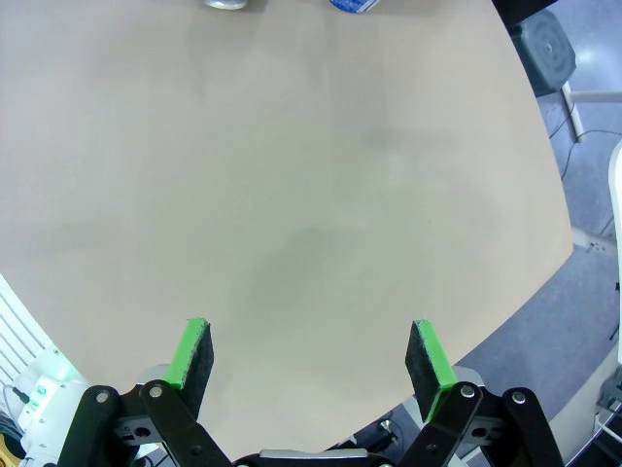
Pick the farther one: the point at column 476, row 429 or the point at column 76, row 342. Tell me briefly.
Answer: That would be the point at column 76, row 342.
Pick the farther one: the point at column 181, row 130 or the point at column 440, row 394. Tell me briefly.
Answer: That would be the point at column 181, row 130.
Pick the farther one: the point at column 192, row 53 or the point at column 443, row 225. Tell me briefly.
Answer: That would be the point at column 443, row 225.
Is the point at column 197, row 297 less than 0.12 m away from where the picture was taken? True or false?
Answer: False.
